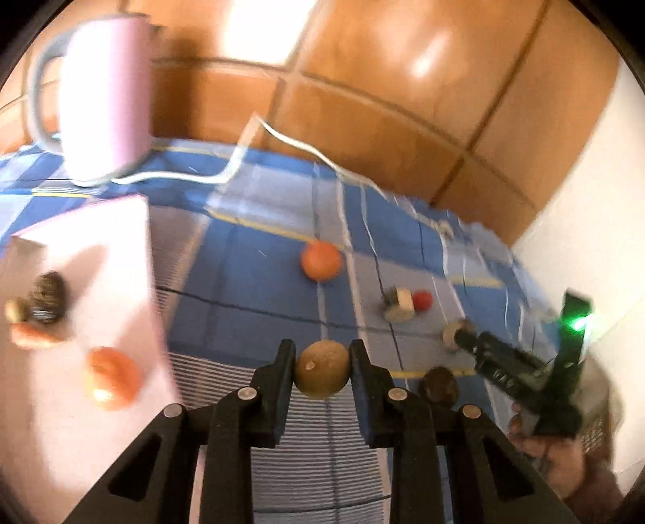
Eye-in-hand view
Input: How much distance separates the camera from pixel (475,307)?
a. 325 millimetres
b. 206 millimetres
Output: a
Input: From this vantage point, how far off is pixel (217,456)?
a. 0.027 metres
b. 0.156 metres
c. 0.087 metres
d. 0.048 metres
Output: d
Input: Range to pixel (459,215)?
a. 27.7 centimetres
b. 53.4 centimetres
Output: b
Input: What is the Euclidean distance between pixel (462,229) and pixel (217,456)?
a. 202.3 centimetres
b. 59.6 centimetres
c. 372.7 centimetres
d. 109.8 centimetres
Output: b
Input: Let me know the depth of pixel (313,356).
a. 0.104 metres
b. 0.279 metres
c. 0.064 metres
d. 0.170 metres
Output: a
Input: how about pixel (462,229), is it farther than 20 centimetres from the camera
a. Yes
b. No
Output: a
